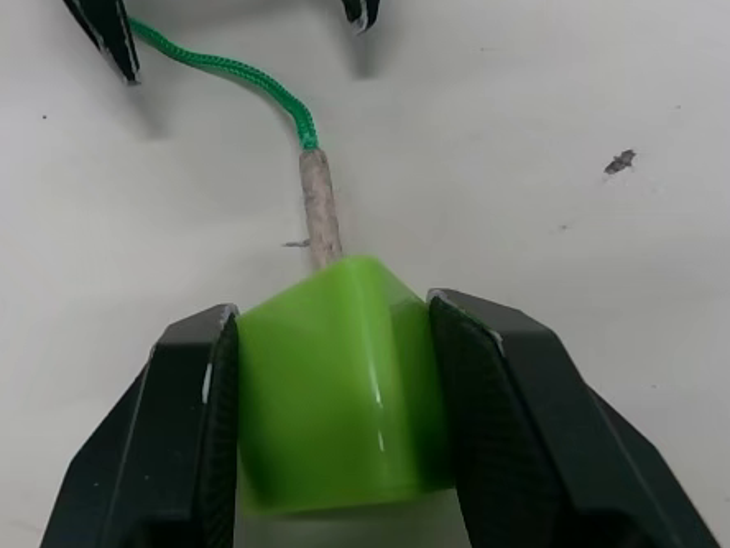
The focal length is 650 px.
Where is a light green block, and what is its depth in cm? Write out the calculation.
Location: (339, 376)
Edge pixels: (325, 269), (350, 508)
Apparent size = sqrt((350 - 325)**2 + (508 - 269)**2) = 240 px
Physical size ~ 2.9 cm
Depth = focal length * physical size / apparent size = 650 * 2.9 / 240 = 7.9 cm
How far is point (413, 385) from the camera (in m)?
0.081
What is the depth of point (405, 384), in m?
0.079
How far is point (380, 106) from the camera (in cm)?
12.1
